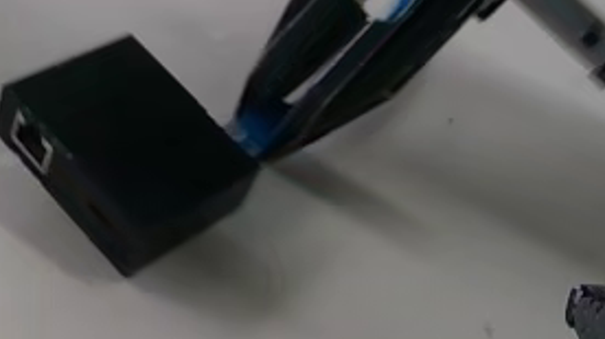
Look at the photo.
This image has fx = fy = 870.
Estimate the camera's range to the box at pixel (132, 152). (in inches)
I'd say 9.0 in.
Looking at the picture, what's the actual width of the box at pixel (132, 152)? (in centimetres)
Best guess: 6.2 cm.
